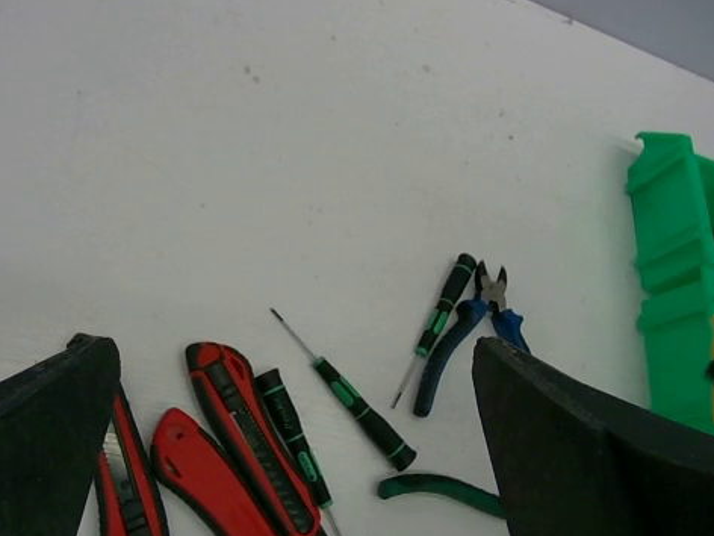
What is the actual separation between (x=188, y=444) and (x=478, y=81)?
0.446 m

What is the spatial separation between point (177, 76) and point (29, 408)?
40.8 centimetres

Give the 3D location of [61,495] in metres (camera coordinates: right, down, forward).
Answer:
(-0.059, 0.045, 0.112)

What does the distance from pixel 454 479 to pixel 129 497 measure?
221 millimetres

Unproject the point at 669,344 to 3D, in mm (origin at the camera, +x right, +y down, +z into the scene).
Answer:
(274, 67, 534)

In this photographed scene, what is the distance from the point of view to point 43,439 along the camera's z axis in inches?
4.13

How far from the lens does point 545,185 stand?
0.585m

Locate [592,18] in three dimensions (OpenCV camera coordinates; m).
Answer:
(0.273, -0.290, 0.710)

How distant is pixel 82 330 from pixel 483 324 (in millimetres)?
307

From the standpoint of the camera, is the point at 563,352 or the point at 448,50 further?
the point at 448,50

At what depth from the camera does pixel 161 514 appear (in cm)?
33.2

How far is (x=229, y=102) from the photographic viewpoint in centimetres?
47.1

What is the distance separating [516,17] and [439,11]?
0.339 feet

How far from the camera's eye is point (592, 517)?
8.8cm

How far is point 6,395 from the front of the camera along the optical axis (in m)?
0.097

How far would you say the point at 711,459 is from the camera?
2.86 inches

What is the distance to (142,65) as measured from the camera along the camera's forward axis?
0.450m

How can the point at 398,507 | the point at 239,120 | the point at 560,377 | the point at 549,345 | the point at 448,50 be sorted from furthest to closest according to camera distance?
the point at 448,50, the point at 549,345, the point at 239,120, the point at 398,507, the point at 560,377

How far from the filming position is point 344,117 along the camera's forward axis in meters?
0.513

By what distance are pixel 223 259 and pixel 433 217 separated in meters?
0.190

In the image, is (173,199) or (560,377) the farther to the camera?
(173,199)

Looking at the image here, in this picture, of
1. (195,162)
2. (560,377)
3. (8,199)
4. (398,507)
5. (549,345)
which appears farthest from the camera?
(549,345)

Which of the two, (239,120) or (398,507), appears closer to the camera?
(398,507)
